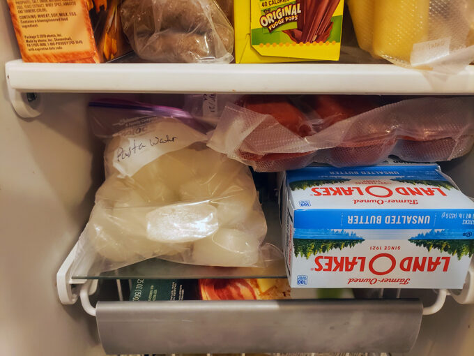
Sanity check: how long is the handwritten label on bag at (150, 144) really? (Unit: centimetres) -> 7.3 cm.
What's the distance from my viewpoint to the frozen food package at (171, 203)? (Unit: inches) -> 16.6 in.
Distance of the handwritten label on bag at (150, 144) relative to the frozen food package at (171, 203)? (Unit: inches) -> 1.9 in.
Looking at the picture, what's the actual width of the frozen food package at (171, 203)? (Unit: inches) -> 5.0 in.
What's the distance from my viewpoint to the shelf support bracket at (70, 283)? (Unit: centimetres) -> 40.2 cm.
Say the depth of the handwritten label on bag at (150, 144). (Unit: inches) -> 16.3 in.
